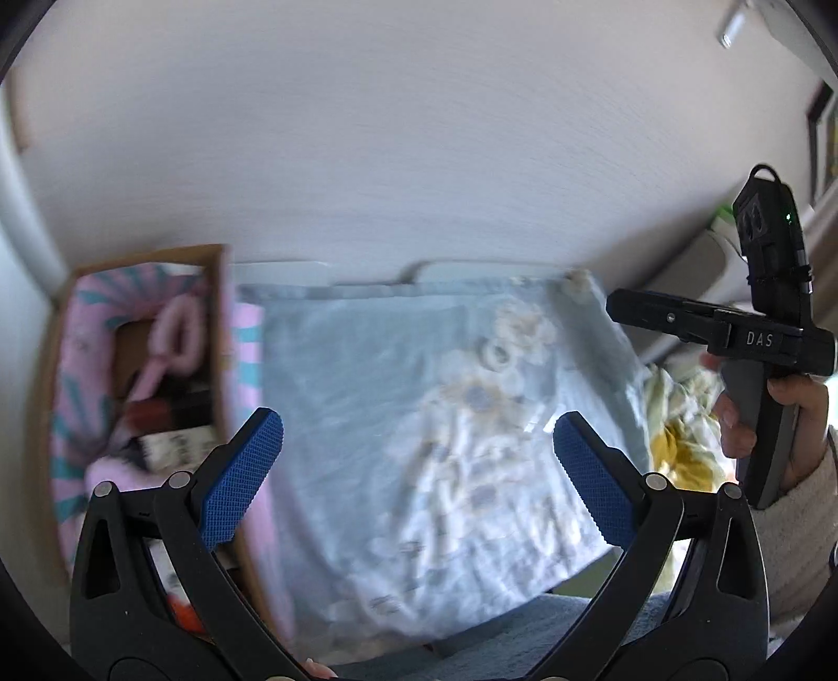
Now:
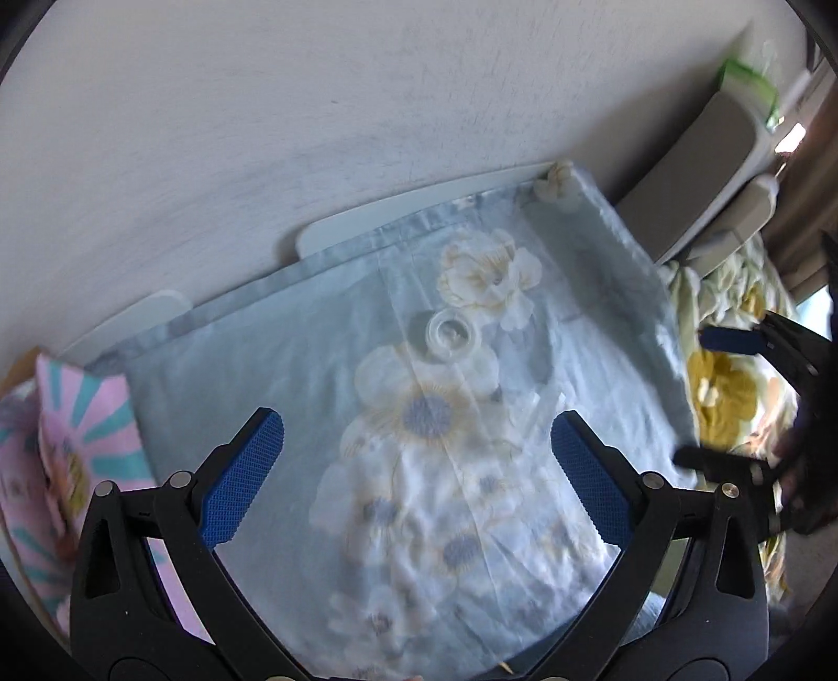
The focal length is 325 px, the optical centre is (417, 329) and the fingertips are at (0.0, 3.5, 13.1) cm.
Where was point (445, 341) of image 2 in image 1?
[494, 357]
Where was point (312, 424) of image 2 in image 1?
[404, 383]
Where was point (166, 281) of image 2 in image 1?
[329, 257]
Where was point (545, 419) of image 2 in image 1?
[547, 422]
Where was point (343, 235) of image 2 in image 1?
[444, 278]
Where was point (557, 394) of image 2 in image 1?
[555, 409]
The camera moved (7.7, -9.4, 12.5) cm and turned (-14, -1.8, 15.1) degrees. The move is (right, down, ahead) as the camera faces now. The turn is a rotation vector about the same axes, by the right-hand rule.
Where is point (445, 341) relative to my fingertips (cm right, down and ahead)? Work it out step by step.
In image 1: (494, 357)
Lens distortion: small
Corrected for the turn = (494, 357) rotated by (14, 1.8, -15.1) degrees = (500, 255)
Disparity in y = 255 - 341 = -86 px
Pixels from centre = 255 - 329 = -74 px
Depth = (focal length · move down - pixels from centre · move ahead) / disparity = (325 · (-9.4) - (-74) · 12.5) / (-86) = (-3055 - (-925)) / (-86) = -2130 / (-86) = 24.8 cm
Right of the camera = (x - centre x) · depth / focal length = (445 - 417) · 24.8 / 325 = 2.1 cm
Down from the camera = (y - centre y) · depth / focal length = (341 - 329) · 24.8 / 325 = 0.9 cm
From the fingertips = (right, down, depth) - fingertips = (2.1, 0.9, 24.8) - (0.0, 3.5, 13.1) = (2.1, -2.6, 11.7) cm
Between the fingers? no
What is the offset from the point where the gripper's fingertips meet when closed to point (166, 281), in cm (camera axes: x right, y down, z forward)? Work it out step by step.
In image 1: (329, 257)
Lens distortion: too large to triangulate
Depth ≈ 19.3 cm
Right of the camera ≈ -19.5 cm
Down from the camera ≈ -3.8 cm
From the fingertips = (right, down, depth) - fingertips = (-19.5, -3.8, 19.3) - (0.0, 3.5, 13.1) = (-19.5, -7.3, 6.2) cm
Between the fingers? no
